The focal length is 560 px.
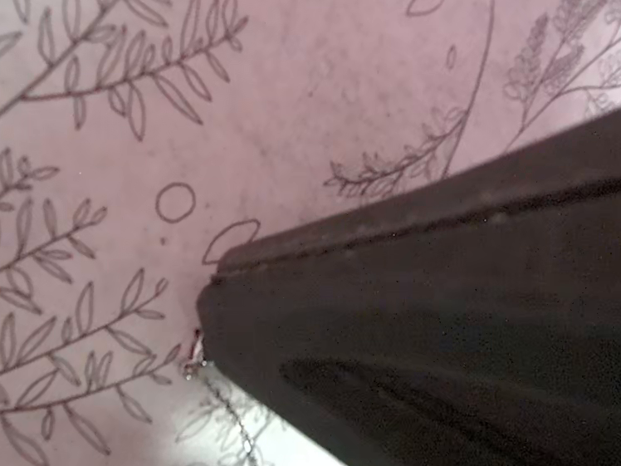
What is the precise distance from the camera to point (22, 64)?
71mm

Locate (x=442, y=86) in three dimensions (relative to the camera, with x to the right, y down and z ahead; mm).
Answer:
(25, -26, 109)

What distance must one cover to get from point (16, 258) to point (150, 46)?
1.34 inches

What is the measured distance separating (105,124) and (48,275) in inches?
0.85

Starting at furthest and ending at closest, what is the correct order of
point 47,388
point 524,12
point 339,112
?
point 524,12 > point 339,112 > point 47,388

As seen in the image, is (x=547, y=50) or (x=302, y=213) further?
(x=547, y=50)

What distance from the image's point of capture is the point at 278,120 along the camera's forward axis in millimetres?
92

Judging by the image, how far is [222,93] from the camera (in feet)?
0.282

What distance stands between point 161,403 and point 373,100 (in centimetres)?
6.1

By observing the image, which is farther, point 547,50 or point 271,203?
point 547,50

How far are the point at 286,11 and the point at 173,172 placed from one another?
0.031 metres

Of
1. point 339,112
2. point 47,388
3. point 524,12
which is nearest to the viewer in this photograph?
point 47,388

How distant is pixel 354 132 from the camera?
100 mm

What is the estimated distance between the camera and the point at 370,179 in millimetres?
104

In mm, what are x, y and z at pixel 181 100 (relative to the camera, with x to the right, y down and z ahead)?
(-20, -19, 83)

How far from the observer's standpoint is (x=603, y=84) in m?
0.135

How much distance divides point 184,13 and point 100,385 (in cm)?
5.3

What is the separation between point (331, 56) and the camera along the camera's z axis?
0.096 meters

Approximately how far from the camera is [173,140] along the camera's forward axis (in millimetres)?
83

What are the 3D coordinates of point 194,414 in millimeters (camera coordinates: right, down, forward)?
(-19, 27, 89)

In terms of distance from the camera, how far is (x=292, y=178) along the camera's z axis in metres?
0.094
